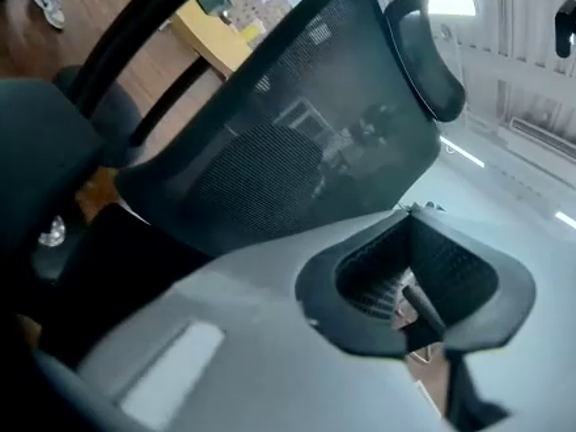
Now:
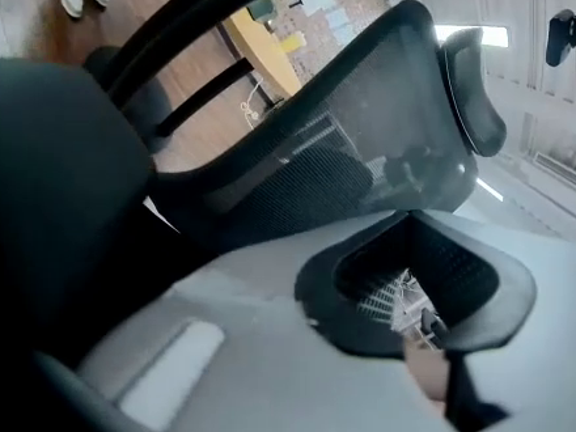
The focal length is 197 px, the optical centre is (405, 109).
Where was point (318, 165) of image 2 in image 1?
[268, 141]
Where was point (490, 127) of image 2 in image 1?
[447, 92]
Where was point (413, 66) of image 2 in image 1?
[357, 36]
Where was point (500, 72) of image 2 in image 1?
[472, 41]
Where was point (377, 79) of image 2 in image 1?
[317, 52]
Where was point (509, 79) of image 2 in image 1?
[481, 47]
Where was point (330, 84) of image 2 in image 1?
[268, 62]
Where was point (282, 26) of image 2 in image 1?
[243, 16]
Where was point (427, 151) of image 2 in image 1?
[382, 119]
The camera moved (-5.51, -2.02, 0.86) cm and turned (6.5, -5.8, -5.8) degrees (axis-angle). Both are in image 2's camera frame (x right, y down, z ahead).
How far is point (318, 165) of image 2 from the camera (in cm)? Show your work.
In image 1: (268, 141)
Lens distortion: too large to triangulate
Depth by eye: about 24.3 cm
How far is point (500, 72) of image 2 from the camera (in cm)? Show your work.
In image 1: (472, 41)
Lens distortion: too large to triangulate
Depth by eye: about 246.8 cm
